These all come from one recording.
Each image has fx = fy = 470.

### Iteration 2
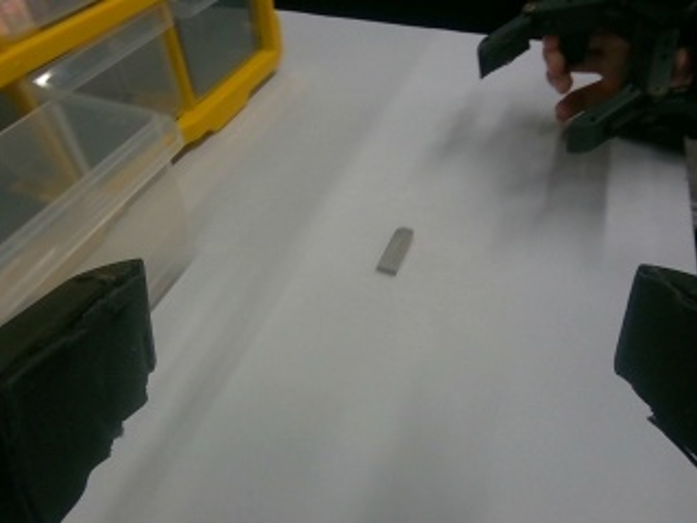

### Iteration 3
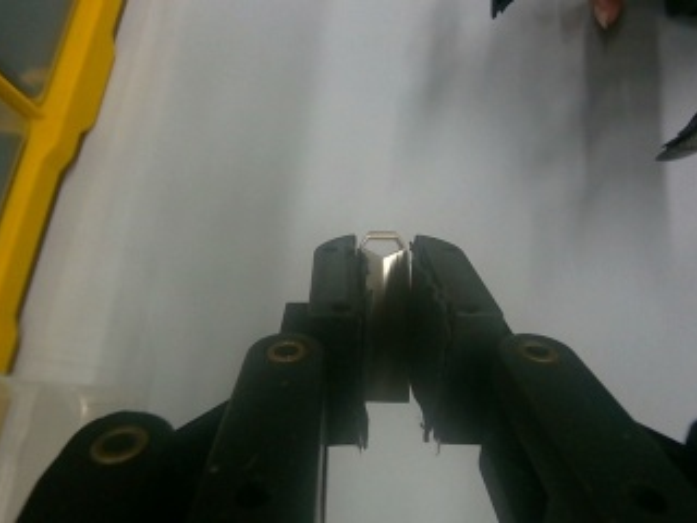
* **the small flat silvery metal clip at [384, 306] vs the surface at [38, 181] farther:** the surface at [38, 181]
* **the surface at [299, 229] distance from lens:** 24 cm
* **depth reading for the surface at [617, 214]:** 23 cm
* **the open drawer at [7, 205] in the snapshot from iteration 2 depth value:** 23 cm
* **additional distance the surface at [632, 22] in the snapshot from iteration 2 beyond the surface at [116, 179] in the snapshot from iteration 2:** 9 cm
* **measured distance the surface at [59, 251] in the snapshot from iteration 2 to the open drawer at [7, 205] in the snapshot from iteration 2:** 8 cm
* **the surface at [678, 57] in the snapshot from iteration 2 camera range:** 26 cm
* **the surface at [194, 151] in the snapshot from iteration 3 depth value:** 25 cm
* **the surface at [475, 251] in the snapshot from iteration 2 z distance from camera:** 29 cm
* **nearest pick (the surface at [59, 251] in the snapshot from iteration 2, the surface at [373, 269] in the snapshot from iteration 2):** the surface at [59, 251] in the snapshot from iteration 2
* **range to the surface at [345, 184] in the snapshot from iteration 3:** 24 cm
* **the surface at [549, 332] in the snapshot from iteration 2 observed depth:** 25 cm
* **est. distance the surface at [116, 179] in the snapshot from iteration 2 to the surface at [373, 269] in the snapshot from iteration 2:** 15 cm
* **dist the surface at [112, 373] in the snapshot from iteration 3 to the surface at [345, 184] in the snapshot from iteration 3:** 14 cm
